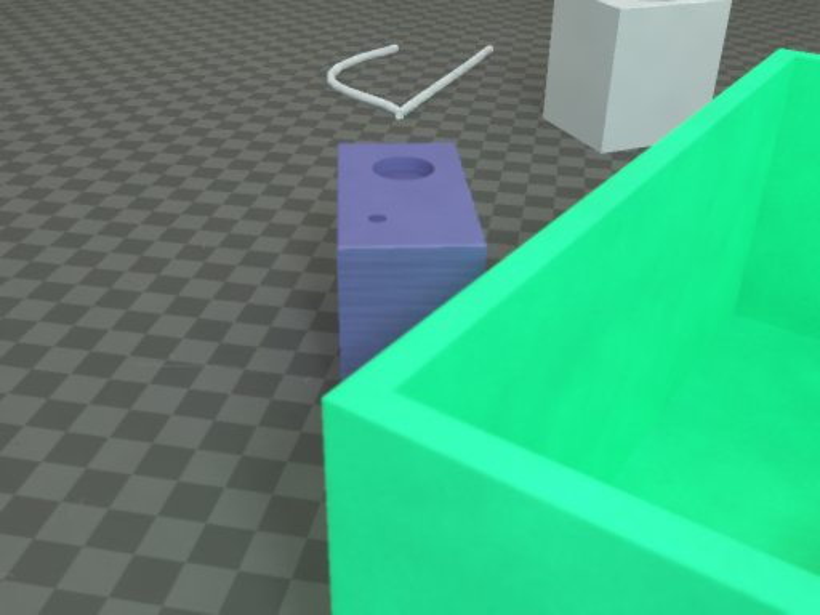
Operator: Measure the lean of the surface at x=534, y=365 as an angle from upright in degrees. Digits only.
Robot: 0
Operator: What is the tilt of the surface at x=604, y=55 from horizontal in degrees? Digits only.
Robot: 90
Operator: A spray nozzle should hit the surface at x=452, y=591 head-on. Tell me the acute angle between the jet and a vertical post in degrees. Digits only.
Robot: 90
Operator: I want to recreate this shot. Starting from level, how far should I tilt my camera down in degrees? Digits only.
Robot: 31
